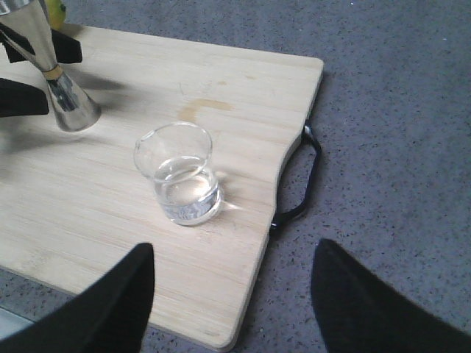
Prompt: Suppose you drive the end effector forward by 60 cm. Would you still come up short of the lemon?
Response: No.

Prompt: How far is the pale brown stain at x=187, y=114 from the end of the gripper fingers, in cm?
Response: 23.3

Prompt: how much do i slide the jaws over and up or down so they're lined up on the jigger
Measure in cm.
Response: 14.9 left / 7.3 up

Prompt: Which way and how far, horizontally and vertically, to line the fingers up with the lemon, in cm?
Response: 19.7 left / 8.5 up

Prompt: What is the depth value of the jigger, in cm?
Response: 25.9

